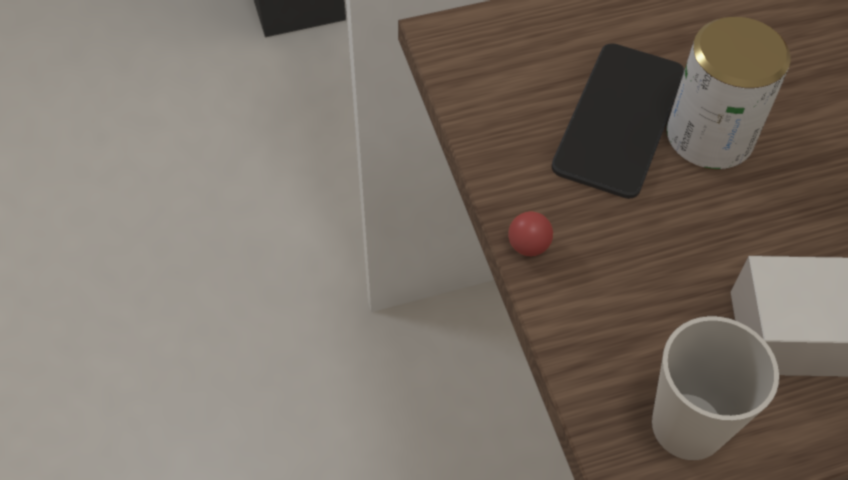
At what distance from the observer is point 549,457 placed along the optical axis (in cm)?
160.7

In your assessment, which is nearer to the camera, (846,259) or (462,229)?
(846,259)

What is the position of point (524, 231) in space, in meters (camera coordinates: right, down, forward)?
(0.077, -0.007, 0.805)

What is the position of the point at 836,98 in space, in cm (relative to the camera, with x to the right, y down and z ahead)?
(36.3, -12.5, 92.3)

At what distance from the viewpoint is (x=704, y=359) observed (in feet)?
2.382

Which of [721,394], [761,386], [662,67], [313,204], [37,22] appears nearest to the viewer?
[761,386]

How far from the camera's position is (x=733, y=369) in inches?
28.27

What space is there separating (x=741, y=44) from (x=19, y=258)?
1.374m

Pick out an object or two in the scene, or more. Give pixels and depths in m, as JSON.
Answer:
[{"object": "phone", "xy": [618, 121], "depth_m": 0.896}, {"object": "cup", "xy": [713, 383], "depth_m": 0.741}]

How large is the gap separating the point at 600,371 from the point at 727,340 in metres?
0.107

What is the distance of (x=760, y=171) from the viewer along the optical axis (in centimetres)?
87.8

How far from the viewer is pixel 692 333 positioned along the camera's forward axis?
699mm

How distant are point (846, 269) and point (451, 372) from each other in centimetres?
97.7

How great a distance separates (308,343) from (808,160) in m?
1.000

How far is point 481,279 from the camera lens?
176.5cm

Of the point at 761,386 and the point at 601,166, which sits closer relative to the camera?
the point at 761,386

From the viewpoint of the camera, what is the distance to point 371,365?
1.690 m

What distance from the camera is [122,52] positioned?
6.754 feet
